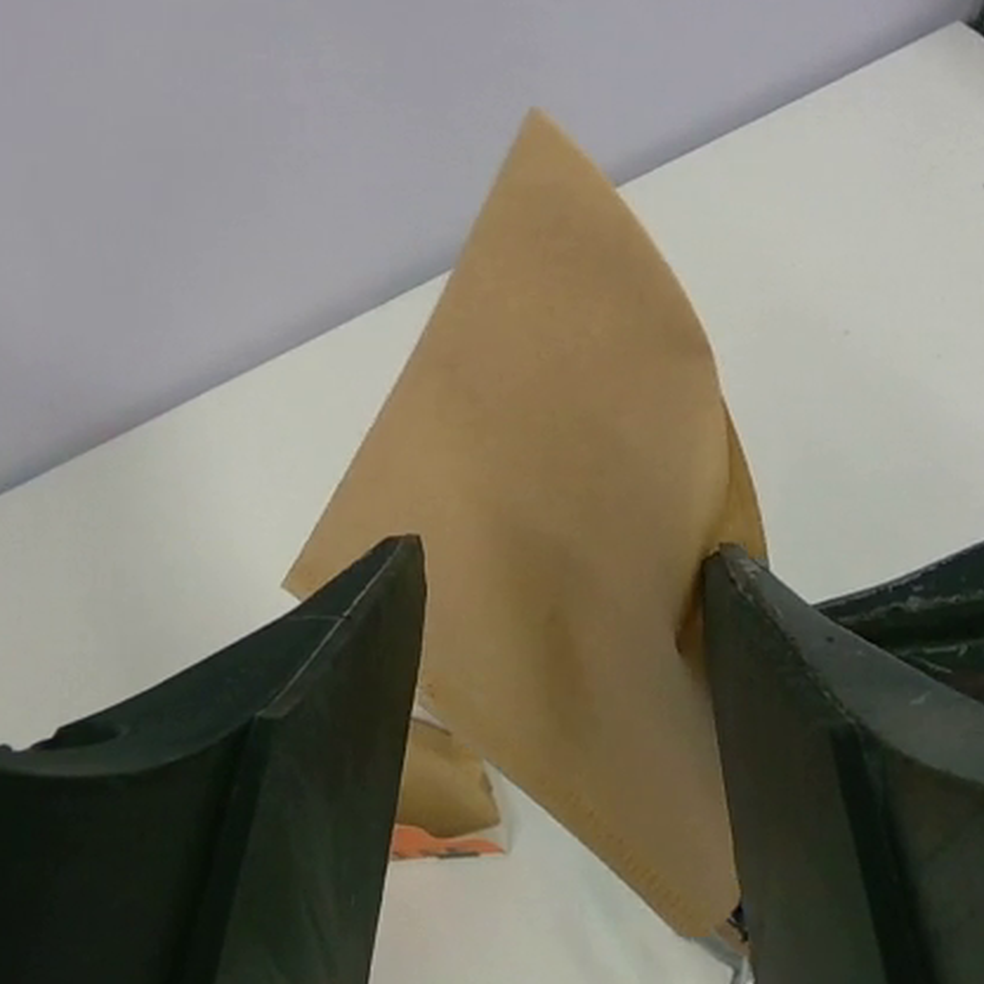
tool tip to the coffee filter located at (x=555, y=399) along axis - 2 cm
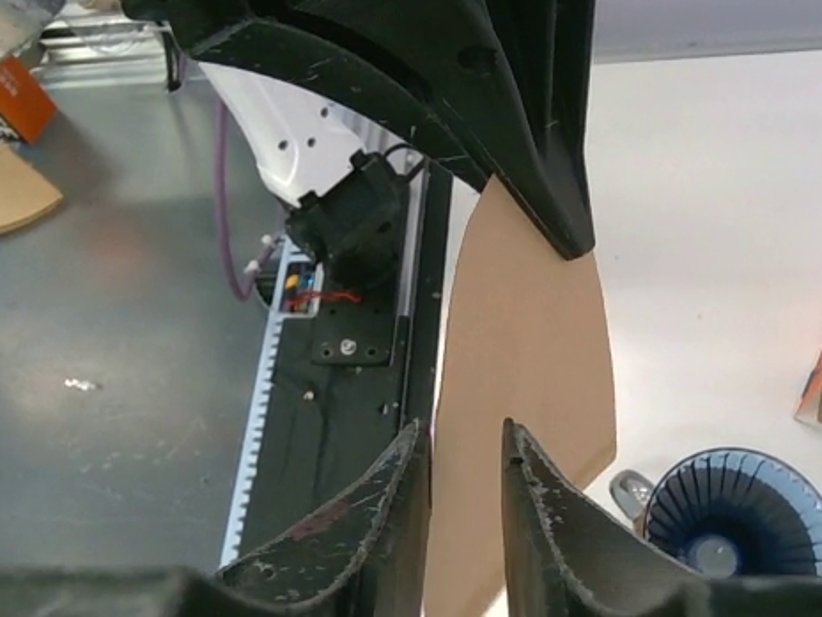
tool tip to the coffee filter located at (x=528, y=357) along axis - 4 cm
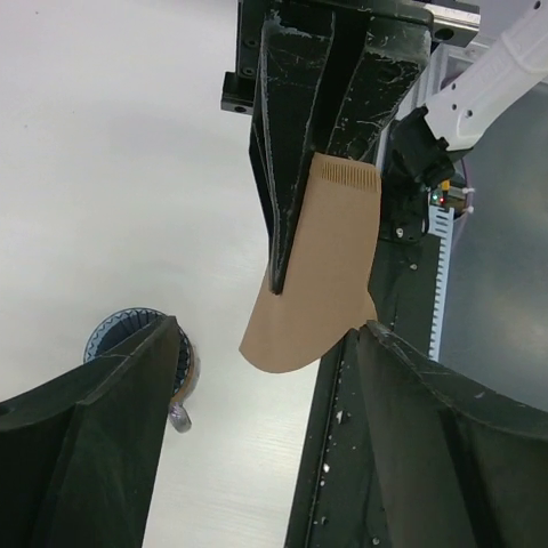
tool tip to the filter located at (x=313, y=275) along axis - 4 cm
